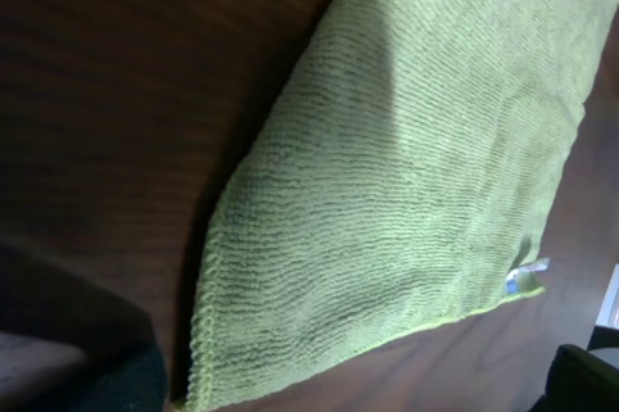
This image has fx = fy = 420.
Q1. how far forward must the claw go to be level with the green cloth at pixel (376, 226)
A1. 63mm ahead.

